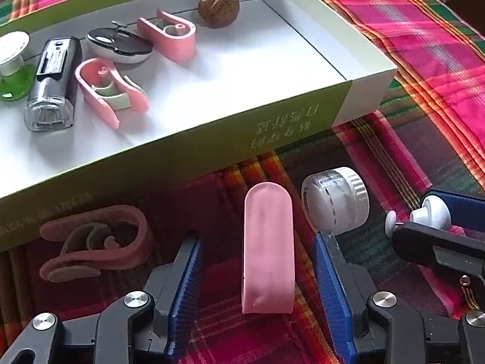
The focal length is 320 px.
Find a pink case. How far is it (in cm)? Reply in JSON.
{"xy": [268, 274], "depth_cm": 10.1}
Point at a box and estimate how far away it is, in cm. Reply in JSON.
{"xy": [291, 71], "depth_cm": 19.4}
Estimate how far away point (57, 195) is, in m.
0.099
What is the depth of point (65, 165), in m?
0.135
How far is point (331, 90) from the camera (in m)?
0.138
